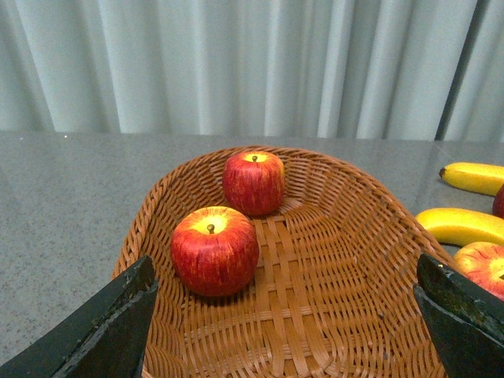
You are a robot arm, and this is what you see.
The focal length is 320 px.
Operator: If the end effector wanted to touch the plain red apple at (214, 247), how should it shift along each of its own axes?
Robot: 0.036 m to the left / 0.082 m down / 0.104 m forward.
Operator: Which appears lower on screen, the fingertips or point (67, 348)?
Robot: Point (67, 348).
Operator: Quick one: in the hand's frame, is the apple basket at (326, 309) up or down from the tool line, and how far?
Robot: 0.140 m down.
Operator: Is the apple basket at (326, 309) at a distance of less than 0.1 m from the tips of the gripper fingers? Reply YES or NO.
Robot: NO.
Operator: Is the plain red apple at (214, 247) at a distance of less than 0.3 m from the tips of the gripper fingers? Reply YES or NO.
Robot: YES.
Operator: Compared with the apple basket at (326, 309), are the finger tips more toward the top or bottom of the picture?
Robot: Top.
